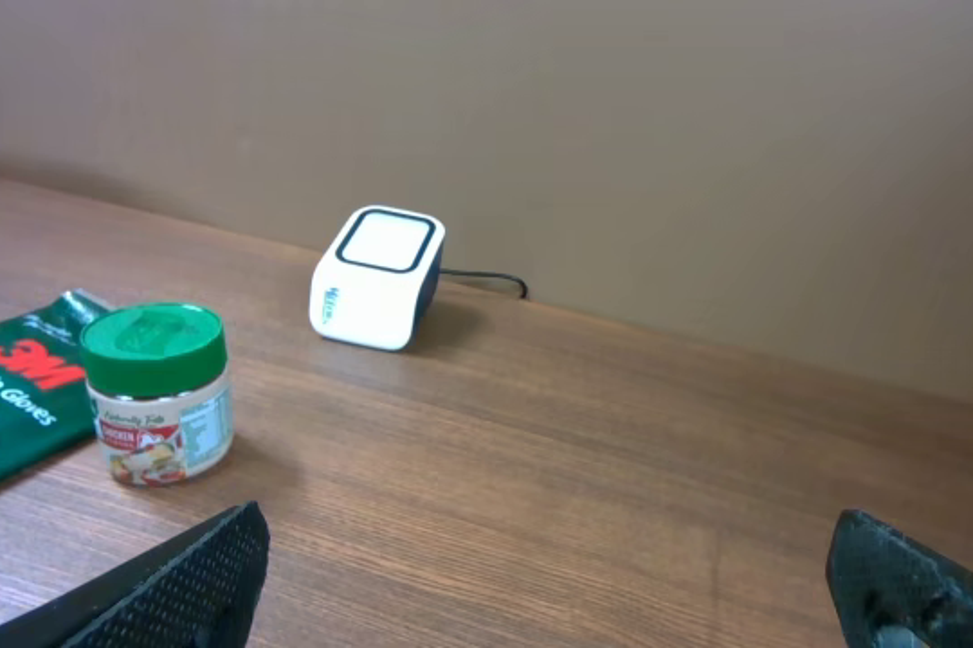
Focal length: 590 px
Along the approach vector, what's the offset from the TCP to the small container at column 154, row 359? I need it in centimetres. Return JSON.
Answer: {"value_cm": 18.5}
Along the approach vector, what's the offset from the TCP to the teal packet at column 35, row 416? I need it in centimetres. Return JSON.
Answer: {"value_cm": 20.6}
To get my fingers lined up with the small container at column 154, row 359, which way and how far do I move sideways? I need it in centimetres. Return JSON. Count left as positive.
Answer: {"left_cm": 19.9}
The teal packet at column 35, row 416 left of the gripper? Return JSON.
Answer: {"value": true}
